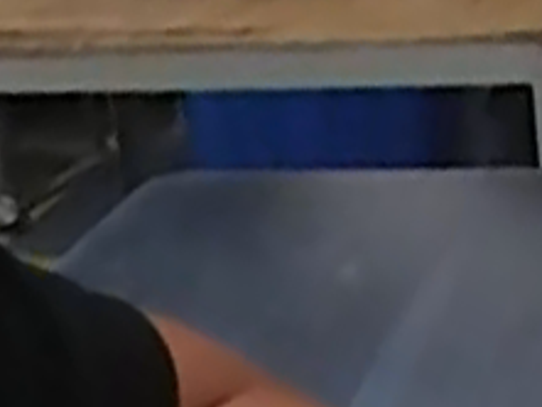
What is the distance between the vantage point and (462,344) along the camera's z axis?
30.81 inches

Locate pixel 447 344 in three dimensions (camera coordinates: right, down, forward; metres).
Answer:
(0.085, 0.068, 0.786)

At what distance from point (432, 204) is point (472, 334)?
0.227 feet

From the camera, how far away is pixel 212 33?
4.914ft

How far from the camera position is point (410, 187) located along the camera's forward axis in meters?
0.749

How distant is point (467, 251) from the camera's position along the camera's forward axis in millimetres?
763

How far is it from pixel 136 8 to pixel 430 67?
1.263ft

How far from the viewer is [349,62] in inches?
54.78

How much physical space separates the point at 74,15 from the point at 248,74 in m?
0.307

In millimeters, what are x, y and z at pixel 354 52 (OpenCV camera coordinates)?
(71, -129, 1387)

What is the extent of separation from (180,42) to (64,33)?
0.618ft

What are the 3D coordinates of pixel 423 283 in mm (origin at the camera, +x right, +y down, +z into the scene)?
(73, 38, 778)

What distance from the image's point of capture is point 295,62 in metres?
1.422

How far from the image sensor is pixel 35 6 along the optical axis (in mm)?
1726

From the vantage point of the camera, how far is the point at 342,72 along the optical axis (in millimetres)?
1377

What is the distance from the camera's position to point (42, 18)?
5.594 ft
